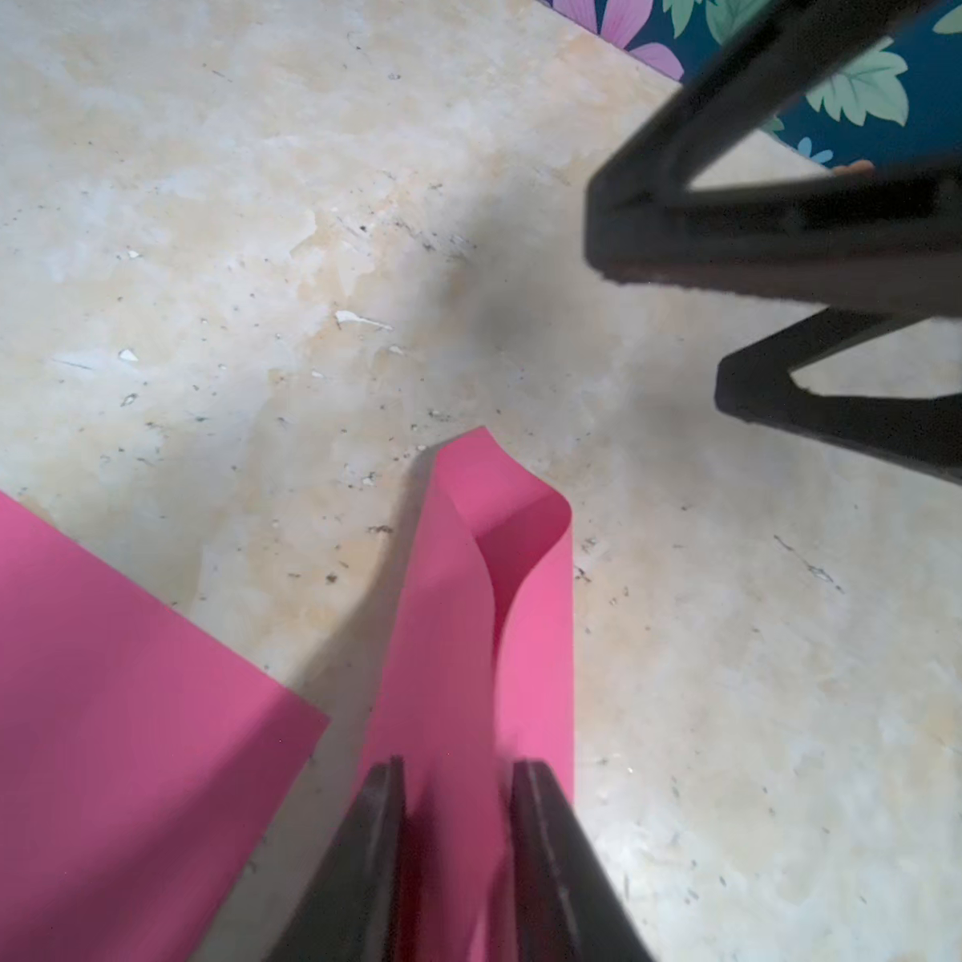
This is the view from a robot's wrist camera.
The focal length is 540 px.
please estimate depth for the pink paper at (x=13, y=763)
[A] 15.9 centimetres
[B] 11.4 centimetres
[B] 11.4 centimetres
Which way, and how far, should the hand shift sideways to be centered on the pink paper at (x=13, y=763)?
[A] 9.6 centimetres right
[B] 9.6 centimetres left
[B] 9.6 centimetres left
